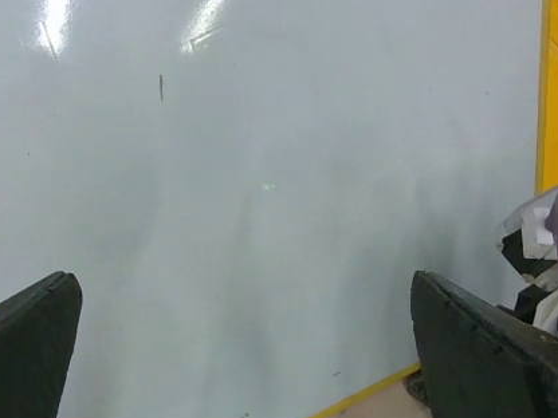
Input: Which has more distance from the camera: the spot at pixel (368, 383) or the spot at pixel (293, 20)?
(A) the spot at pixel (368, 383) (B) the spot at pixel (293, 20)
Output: A
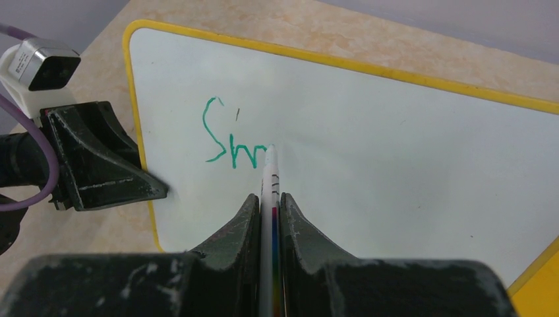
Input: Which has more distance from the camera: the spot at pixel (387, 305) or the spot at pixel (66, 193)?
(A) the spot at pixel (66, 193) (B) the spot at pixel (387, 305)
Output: A
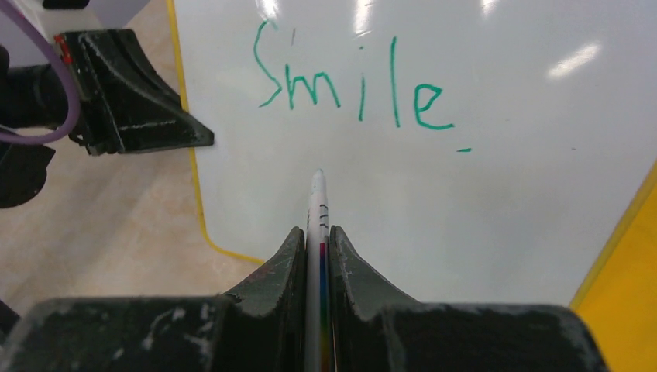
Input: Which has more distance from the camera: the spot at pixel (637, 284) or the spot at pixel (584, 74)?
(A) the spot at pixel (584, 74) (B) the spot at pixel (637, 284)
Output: B
